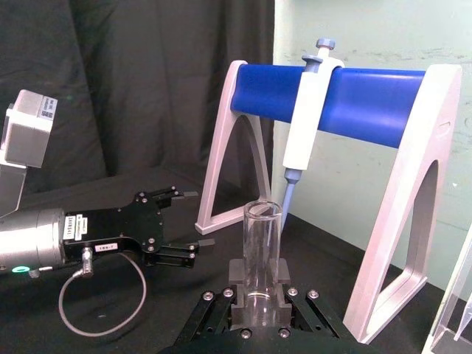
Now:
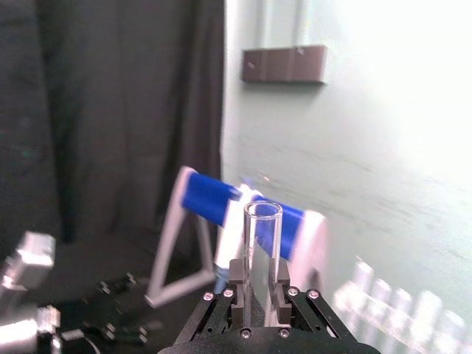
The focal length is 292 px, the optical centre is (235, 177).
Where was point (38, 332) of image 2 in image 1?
[65, 241]
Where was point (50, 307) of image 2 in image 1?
[80, 217]
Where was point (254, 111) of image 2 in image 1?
[311, 13]
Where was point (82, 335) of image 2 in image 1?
[118, 248]
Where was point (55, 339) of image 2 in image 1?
[87, 252]
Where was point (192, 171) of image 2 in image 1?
[243, 63]
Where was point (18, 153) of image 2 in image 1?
[45, 71]
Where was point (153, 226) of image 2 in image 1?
[200, 161]
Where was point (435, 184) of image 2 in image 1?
out of view
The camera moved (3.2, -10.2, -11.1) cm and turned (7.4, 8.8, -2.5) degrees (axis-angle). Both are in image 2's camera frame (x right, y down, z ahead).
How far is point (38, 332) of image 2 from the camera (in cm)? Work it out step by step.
Match in image 1: (65, 241)
Lens distortion: small
With the camera's turn undone = (65, 241) rotated by (-7.4, -8.8, 2.5) degrees = (-14, 282)
Shift in x = -14 − 38 = -52 px
Pixels from centre = -14 − 235 = -249 px
Depth = (focal length × move right − pixels from centre × move ahead) / shift = (292 × 3.2 − (-249) × (-11.1)) / (-52) = (934.4 − 2763.9) / (-52) = -1829.5 / (-52) = 35.2 cm
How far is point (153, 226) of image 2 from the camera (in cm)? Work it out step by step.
Match in image 1: (200, 161)
Lens distortion: small
With the camera's turn undone = (200, 161) rotated by (-7.4, -8.8, 2.5) degrees = (153, 196)
Shift in y = 196 − 226 = -30 px
Pixels from centre = 196 − 177 = 19 px
Depth = (focal length × move down − pixels from centre × move ahead) / shift = (292 × (-10.2) − 19 × (-11.1)) / (-30) = (-2978.4 − (-210.9)) / (-30) = -2767.5 / (-30) = 92.2 cm
